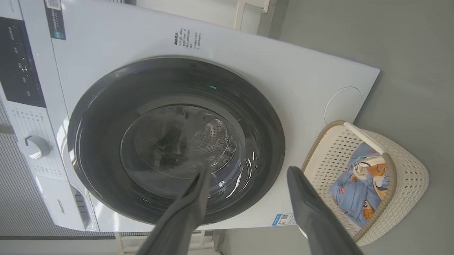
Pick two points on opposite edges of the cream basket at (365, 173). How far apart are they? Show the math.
Real size: about 24.9 cm
Edges: (326, 126), (401, 218)
Apparent size = sqrt((401 - 326)^2 + (218 - 126)^2) = 119 px
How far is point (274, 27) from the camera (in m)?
1.04
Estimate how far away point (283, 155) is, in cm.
48.9
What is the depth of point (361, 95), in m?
0.49
